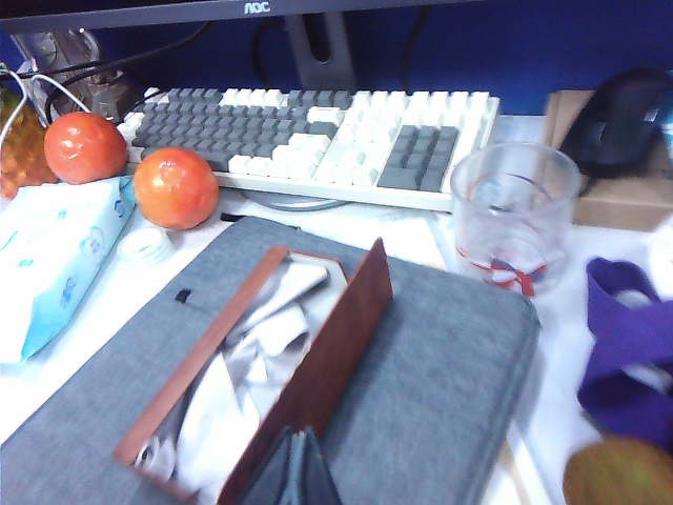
Query: gripper to the keyboard near 386,147: go left or go right?
Result: That's right.
Query: After a 20 cm push forward along its pointing axis, is the end effector still shy of the keyboard near 386,147?
Result: Yes
